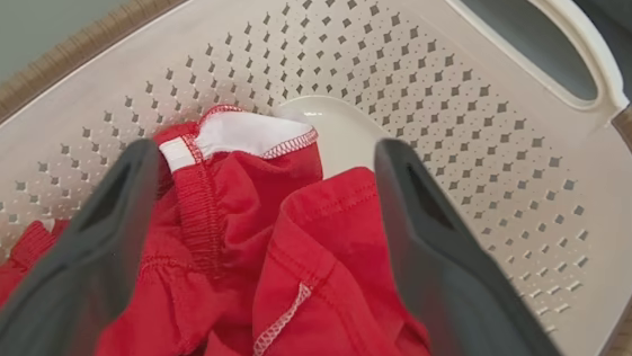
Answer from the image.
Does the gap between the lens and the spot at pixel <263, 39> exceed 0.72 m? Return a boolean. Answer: False
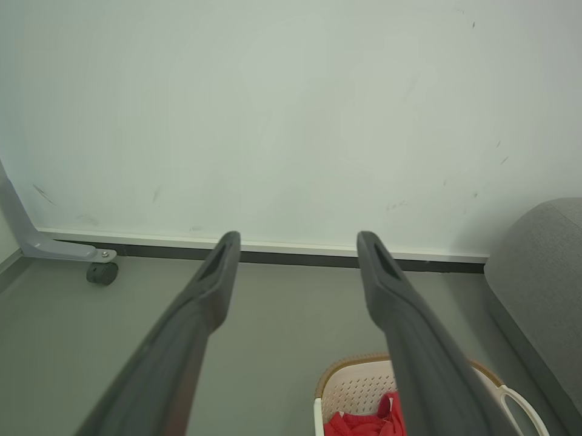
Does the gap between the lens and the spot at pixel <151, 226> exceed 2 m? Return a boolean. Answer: False
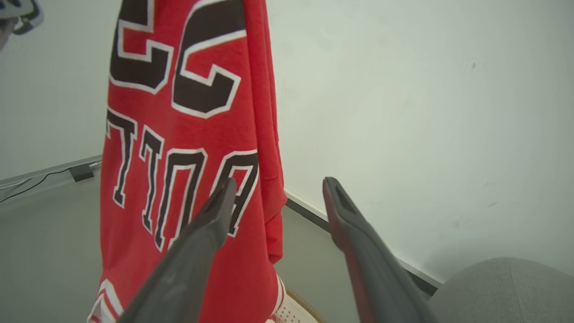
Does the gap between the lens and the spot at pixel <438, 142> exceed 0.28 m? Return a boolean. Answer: True
